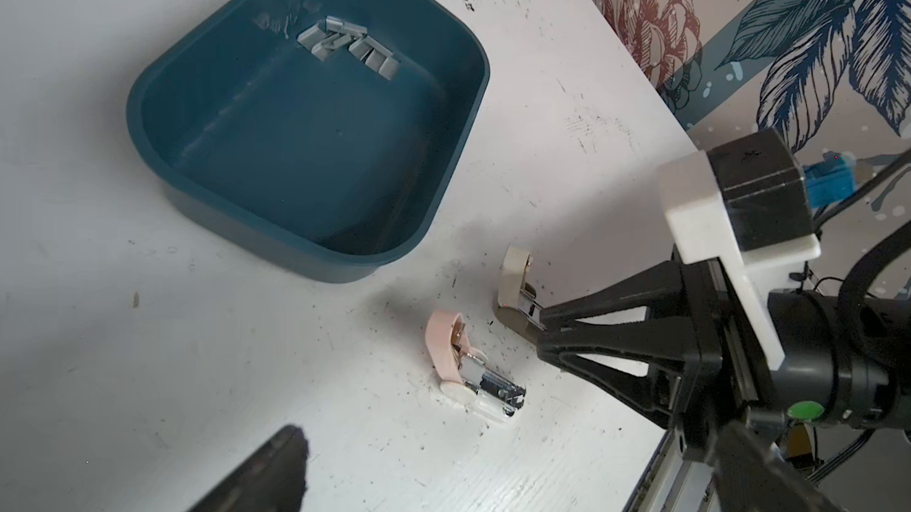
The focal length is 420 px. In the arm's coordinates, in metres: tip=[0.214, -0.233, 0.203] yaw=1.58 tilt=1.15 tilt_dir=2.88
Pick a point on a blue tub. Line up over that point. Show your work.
Blue tub: pixel (139, 114)
Where the gripper would land: (326, 489)
Error right in the picture ~ -0.133 m
Error up in the picture ~ 0.139 m
Picture right, in the arm's axes = (cos(yaw), sin(yaw)) = (cos(1.58), sin(1.58)) = (-0.009, 1.000)
Picture up, in the arm's axes = (-sin(yaw), cos(yaw)) = (-1.000, -0.009)
Move = error right * picture right + error up * picture up = -0.133 * (-0.009, 1.000) + 0.139 * (-1.000, -0.009) = (-0.138, -0.134) m
Goal = tip + move = (0.214, -0.233) + (-0.138, -0.134) = (0.076, -0.367) m
Length of the move = sqrt((-0.138)**2 + (-0.134)**2) = 0.192 m
Lined up to begin with (within 0.02 m)? 0.192 >= 0.02, so no
